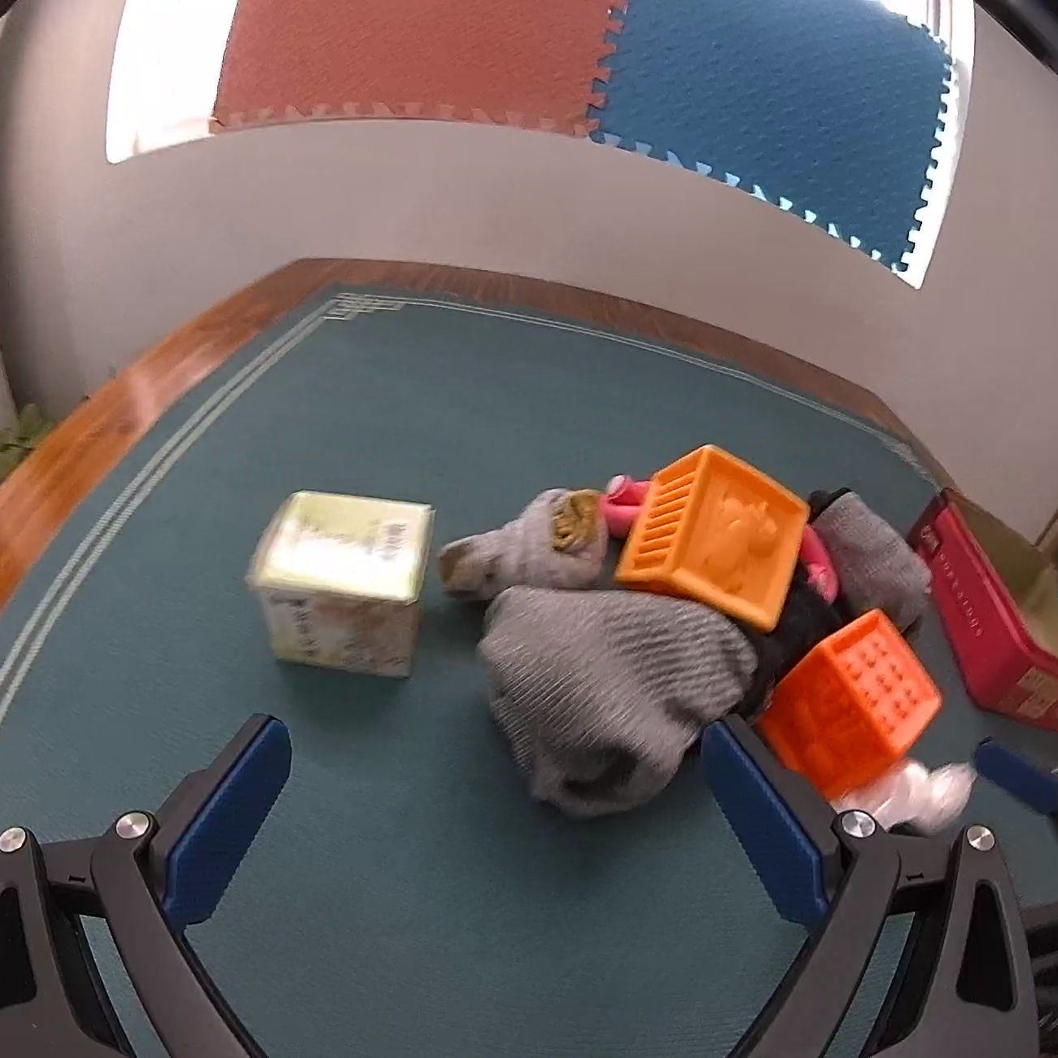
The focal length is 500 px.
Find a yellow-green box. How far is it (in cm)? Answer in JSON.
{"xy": [346, 583], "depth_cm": 14.7}
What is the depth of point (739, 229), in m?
0.536
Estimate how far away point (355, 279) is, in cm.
52.1
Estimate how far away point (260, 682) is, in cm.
16.6
